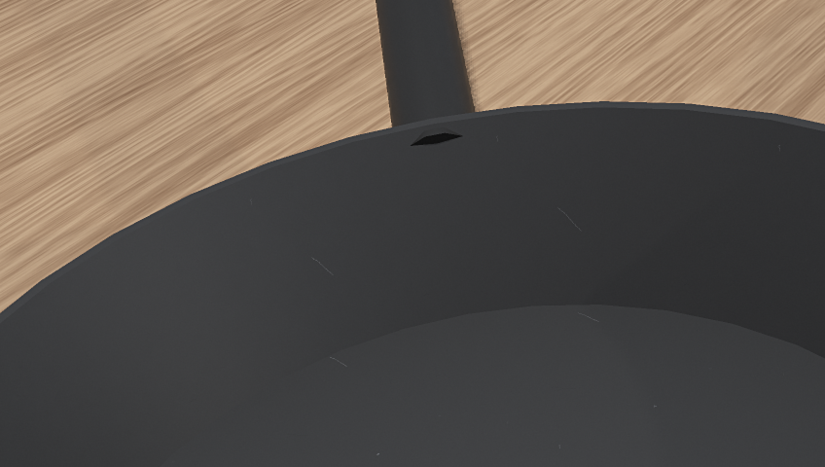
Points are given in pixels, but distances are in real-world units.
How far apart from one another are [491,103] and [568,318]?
0.411 feet

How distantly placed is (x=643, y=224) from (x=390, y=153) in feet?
0.21

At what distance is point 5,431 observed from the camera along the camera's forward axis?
0.919 ft

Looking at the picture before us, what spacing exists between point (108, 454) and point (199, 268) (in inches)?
1.92

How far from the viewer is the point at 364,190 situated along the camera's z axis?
1.081 feet

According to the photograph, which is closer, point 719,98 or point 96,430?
point 96,430

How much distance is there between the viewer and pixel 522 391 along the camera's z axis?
0.994ft

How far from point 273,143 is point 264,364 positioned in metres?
0.13

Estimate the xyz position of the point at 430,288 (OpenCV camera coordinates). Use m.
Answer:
(0.004, 0.014, 0.331)

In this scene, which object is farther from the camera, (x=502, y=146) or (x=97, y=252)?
(x=502, y=146)

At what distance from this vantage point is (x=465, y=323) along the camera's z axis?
1.077 feet

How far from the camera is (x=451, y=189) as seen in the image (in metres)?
0.33

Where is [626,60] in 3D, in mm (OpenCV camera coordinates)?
(70, -56, 440)

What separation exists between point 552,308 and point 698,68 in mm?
134

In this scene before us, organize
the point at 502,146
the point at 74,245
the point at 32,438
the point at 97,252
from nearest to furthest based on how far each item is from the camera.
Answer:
1. the point at 32,438
2. the point at 97,252
3. the point at 502,146
4. the point at 74,245

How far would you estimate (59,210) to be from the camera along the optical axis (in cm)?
42.1

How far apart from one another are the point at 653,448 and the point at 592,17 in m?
0.23

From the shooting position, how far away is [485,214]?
0.33m

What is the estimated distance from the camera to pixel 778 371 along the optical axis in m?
0.29

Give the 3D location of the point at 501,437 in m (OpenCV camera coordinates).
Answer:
(0.019, 0.044, 0.292)

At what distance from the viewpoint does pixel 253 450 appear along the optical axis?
0.30 metres

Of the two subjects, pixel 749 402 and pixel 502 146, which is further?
pixel 502 146

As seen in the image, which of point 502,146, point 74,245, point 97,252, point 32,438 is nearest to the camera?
point 32,438
